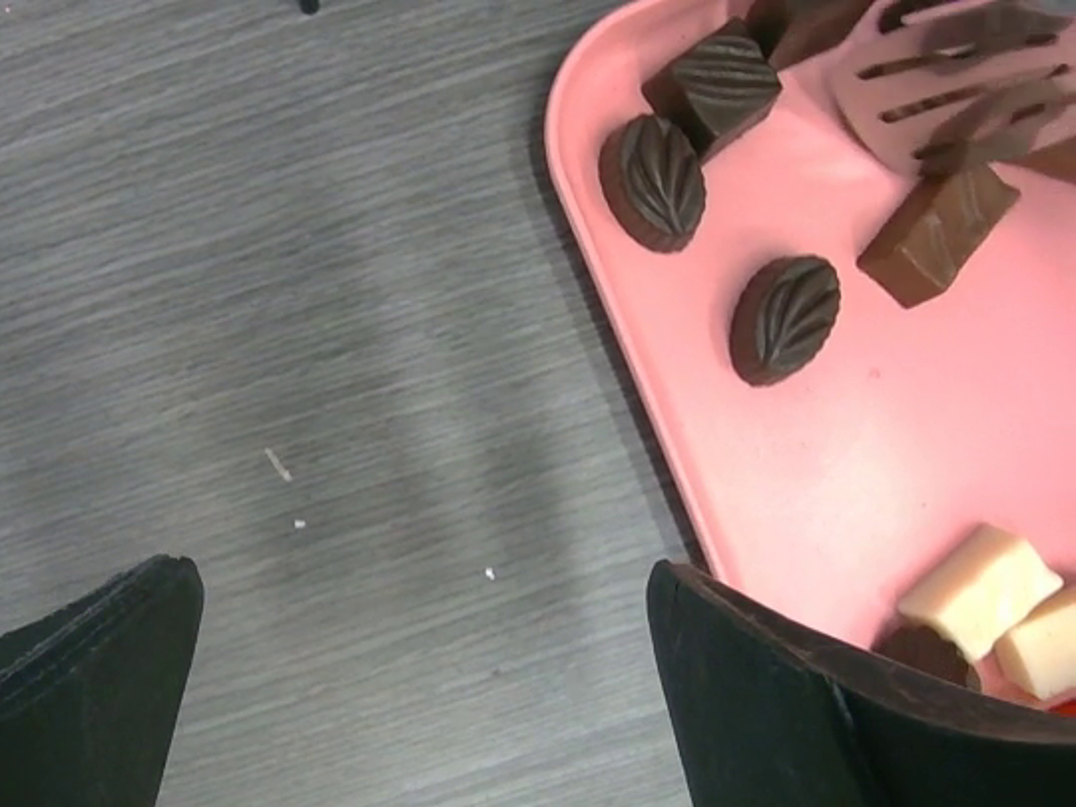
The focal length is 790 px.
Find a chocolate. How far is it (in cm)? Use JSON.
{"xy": [790, 303], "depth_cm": 20.2}
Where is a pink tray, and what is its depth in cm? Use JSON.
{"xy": [829, 483], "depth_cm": 22.1}
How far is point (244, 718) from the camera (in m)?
0.22
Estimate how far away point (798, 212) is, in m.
0.21
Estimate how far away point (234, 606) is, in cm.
22.2
